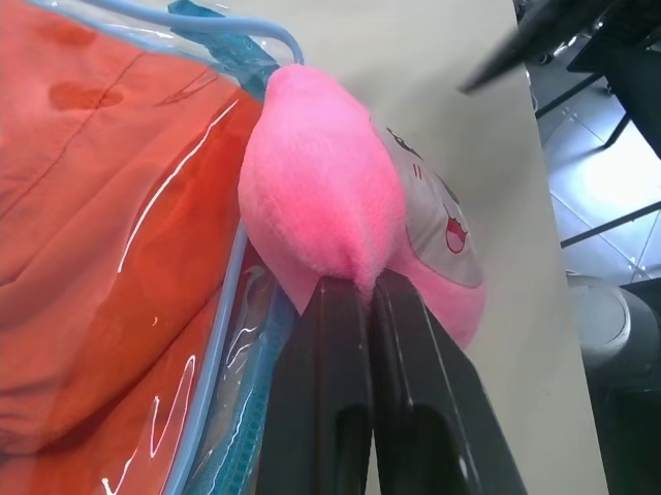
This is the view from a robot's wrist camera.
Of point [51, 168] and point [334, 187], which is a longer way from the camera? Answer: Between point [51, 168] and point [334, 187], the greater distance from the camera belongs to point [51, 168].
Verify: point [464, 360] has smaller depth from the camera than point [531, 142]. (yes/no) Answer: Yes.
Which of these is closer to the viewer: point [382, 294] or point [422, 255]? Answer: Weighing point [382, 294] against point [422, 255] for camera distance, the nearer is point [382, 294].
What's the camera's distance to point [355, 195]? Answer: The camera sees point [355, 195] at a depth of 8.7cm.
Please determine how far apart point [382, 294] and point [531, 142] are. Answer: The distance from point [382, 294] to point [531, 142] is 19.6cm.
